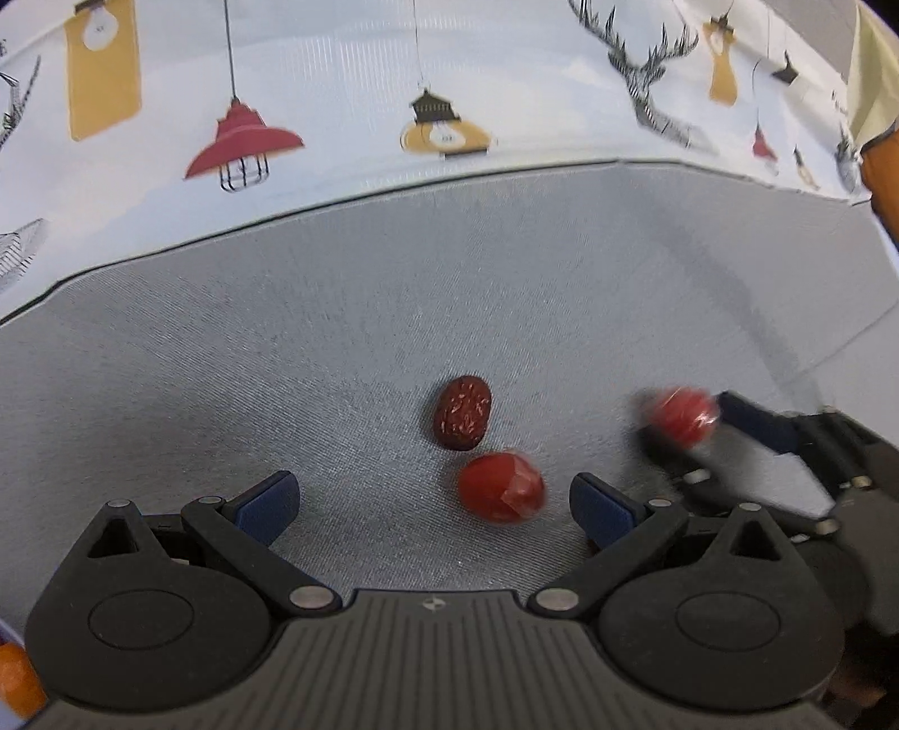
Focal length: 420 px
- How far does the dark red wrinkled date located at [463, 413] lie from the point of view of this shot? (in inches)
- 6.5in.
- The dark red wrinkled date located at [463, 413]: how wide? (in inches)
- 0.9in.
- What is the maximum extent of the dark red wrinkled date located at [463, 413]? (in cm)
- 3.2cm.
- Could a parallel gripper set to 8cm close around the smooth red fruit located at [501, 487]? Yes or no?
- Yes.
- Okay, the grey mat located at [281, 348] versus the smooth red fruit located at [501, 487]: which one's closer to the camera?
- The smooth red fruit.
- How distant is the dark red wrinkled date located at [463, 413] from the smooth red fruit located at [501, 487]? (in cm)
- 3.4cm.
